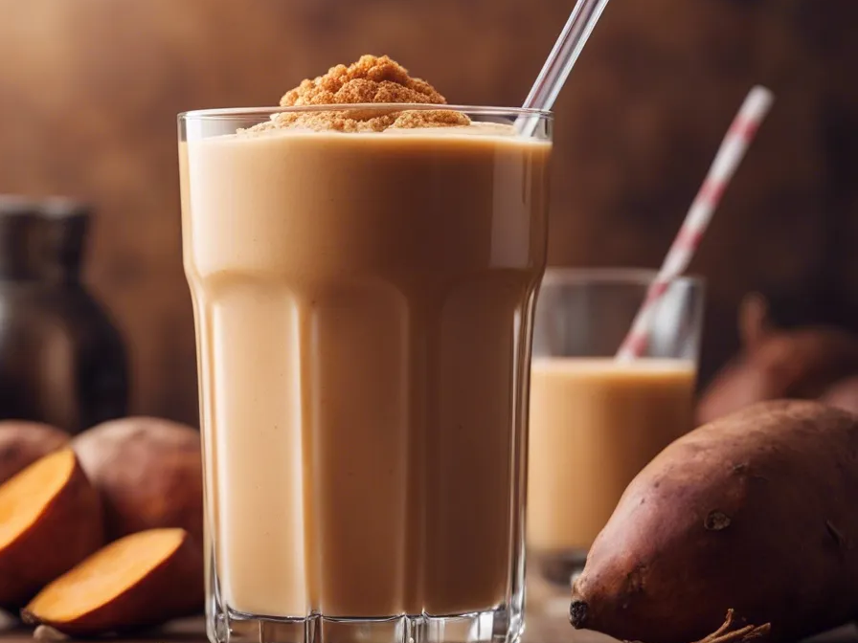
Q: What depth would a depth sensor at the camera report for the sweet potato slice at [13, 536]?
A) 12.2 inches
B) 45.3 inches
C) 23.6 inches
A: C
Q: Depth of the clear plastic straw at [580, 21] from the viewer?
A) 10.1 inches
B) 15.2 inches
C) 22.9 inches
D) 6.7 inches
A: C
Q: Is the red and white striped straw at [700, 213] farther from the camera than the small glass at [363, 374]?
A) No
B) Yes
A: B
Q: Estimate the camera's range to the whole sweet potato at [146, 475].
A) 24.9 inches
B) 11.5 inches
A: A
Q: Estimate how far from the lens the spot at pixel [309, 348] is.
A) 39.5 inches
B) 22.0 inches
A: B
